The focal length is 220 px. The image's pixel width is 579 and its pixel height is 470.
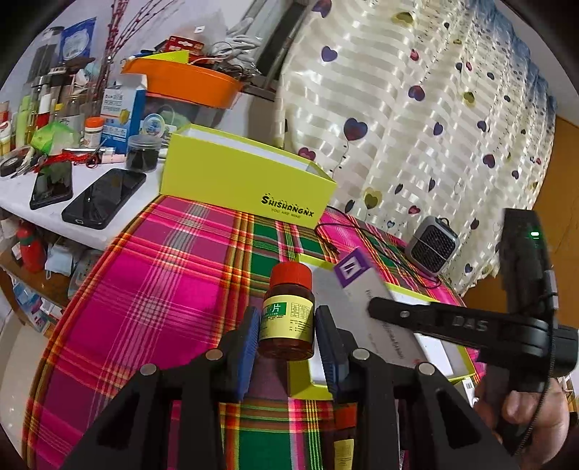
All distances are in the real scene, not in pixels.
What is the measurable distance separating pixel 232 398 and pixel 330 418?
125mm

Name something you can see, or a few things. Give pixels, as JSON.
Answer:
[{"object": "red-capped brown glass pill bottle", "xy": [288, 312]}]

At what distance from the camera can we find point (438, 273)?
1.551ft

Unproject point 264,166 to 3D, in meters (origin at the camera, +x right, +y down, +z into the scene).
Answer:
(-0.033, -0.129, 0.309)

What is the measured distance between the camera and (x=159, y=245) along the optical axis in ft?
0.702

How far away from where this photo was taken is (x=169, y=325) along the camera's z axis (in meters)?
0.154

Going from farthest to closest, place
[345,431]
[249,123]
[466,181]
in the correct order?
1. [466,181]
2. [249,123]
3. [345,431]

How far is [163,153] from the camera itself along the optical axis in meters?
0.378

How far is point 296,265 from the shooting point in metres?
0.138

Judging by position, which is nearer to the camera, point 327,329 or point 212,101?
point 327,329

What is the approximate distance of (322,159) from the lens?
52.5 cm

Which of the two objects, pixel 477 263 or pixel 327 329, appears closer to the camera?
pixel 327 329

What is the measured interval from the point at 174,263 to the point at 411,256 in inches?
20.44

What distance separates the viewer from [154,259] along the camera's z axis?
19.7 cm

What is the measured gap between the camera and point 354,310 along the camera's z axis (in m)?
0.191

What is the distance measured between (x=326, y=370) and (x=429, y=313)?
0.252 ft

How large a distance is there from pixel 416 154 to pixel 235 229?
2.115ft

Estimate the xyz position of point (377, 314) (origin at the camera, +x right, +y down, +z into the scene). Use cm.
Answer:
(7.4, 5.0, 16.6)
